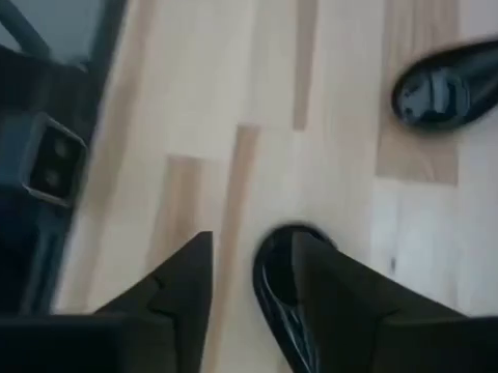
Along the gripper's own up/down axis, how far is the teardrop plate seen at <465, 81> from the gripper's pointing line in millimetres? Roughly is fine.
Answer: up by 45 mm
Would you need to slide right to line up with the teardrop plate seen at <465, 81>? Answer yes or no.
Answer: yes
